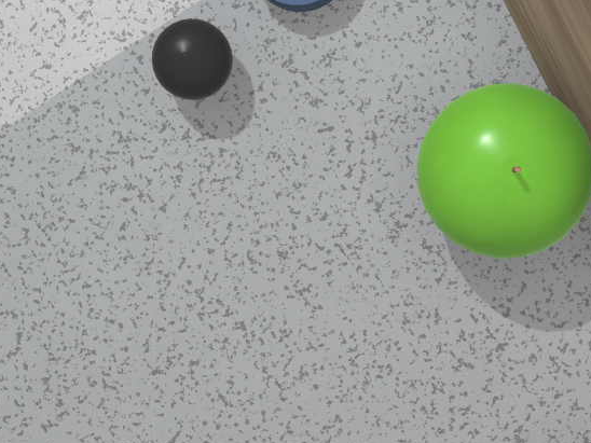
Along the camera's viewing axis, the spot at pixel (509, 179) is 417 mm out.
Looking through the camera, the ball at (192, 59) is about 464 mm away.
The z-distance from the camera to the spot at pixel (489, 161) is 419 mm.
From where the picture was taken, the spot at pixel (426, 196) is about 445 mm away.
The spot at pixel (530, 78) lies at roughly 489 mm from the camera.
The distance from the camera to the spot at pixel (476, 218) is 426 mm.
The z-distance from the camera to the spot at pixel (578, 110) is 447 mm.
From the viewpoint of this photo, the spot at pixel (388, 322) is 499 mm away.
